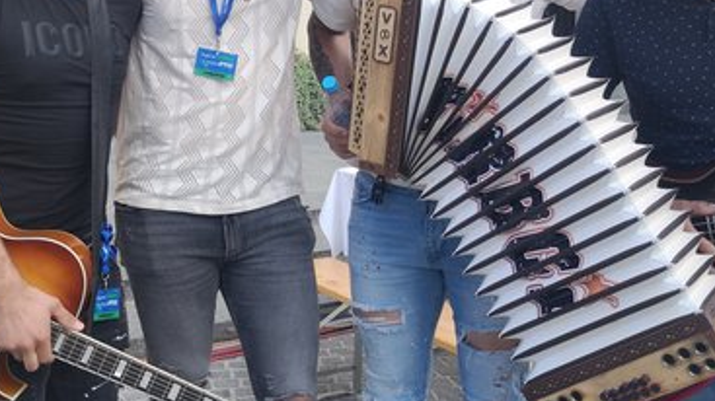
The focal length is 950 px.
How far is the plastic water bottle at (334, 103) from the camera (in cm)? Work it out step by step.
Edge pixels: (329, 74), (346, 126)
True size ≈ 13.7 cm
Size in pixels = √((346 - 329)² + (126 - 74)²) = 55 px
Depth = focal length · true size / size in pixels = 950 · 13.7 / 55 = 236.6 cm
